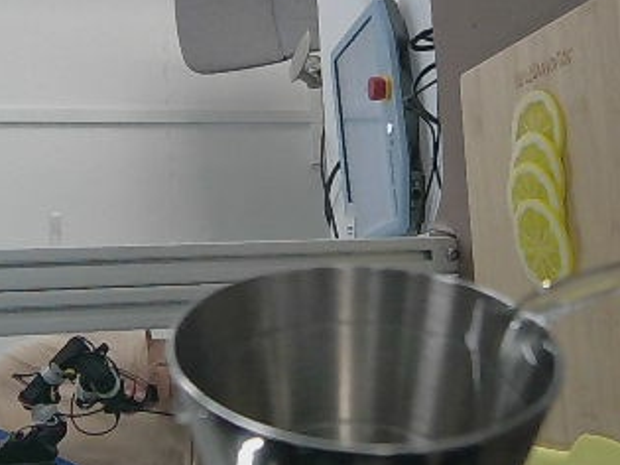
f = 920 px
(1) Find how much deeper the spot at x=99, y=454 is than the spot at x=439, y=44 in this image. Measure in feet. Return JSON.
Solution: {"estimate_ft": 3.3}
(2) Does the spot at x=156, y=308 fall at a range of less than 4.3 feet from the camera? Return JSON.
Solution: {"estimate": true}
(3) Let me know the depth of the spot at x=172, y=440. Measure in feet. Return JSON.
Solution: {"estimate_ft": 5.8}
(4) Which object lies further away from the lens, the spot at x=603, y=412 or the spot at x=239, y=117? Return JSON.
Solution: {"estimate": "spot at x=239, y=117"}
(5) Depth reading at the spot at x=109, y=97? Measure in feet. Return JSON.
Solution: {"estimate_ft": 8.6}
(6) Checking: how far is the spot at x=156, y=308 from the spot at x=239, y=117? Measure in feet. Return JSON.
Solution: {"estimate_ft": 6.9}
